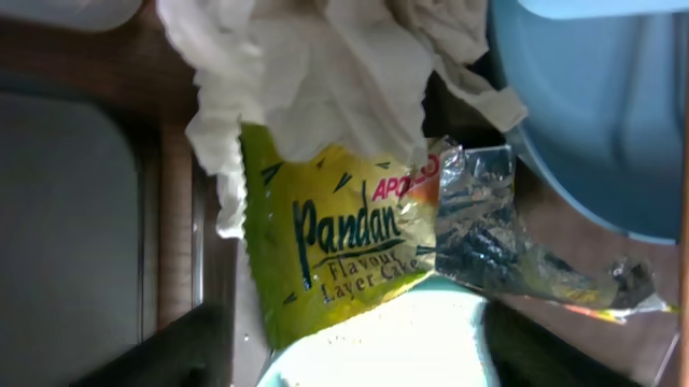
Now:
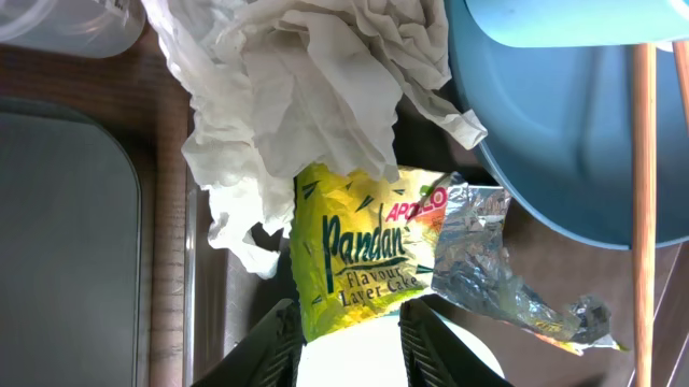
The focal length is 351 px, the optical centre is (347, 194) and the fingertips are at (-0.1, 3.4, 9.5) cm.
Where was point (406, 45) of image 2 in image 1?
[438, 11]
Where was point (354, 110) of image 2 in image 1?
[380, 83]
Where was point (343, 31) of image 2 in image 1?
out of view
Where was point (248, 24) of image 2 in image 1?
out of view
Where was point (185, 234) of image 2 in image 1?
[192, 223]
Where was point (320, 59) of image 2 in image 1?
[341, 26]
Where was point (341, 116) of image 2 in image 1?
[364, 90]
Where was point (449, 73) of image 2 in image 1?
[486, 44]
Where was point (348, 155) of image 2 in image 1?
[371, 135]
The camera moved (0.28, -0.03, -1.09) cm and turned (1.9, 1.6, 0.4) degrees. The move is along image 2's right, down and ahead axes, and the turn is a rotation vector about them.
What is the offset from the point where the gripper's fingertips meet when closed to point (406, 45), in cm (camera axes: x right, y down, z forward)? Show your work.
Same point in image 1: (438, 11)
Lens distortion: small
Without the rotation = (438, 11) rotated by (-1.9, -1.6, -0.4) degrees = (425, 26)
Parallax in x = 425 - 406 = 19 px
Pixels from centre = 425 - 347 = 78 px
Depth = (focal length * move right - pixels from centre * move ahead) / parallax = (351 * 0.28 - 78 * (-1.09)) / 19 = (98.28 - (-85.02)) / 19 = 183.3 / 19 = 9.6 cm
Right of the camera = (x - centre x) * depth / focal length = (406 - 347) * 9.6 / 351 = 1.6 cm
Down from the camera = (y - centre y) * depth / focal length = (45 - 194) * 9.6 / 351 = -4.1 cm
Offset = (right, down, depth) - fingertips = (1.6, -4.1, 9.6) - (-0.1, 3.4, 9.5) = (1.7, -7.5, 0.1) cm
Between the fingers? no
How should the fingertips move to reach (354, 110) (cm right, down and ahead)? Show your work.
Same point in image 1: (380, 83)
Lens distortion: small
Without the rotation = (380, 83) rotated by (-1.9, -1.6, -0.4) degrees = (369, 96)
Parallax in x = 369 - 354 = 15 px
Pixels from centre = 369 - 347 = 22 px
Depth = (focal length * move right - pixels from centre * move ahead) / parallax = (351 * 0.28 - 22 * (-1.09)) / 15 = (98.28 - (-23.98)) / 15 = 122.26 / 15 = 8.2 cm
Right of the camera = (x - centre x) * depth / focal length = (354 - 347) * 8.2 / 351 = 0.2 cm
Down from the camera = (y - centre y) * depth / focal length = (110 - 194) * 8.2 / 351 = -2.0 cm
Offset = (right, down, depth) - fingertips = (0.2, -2.0, 8.2) - (-0.1, 3.4, 9.5) = (0.3, -5.4, -1.3) cm
Between the fingers? no
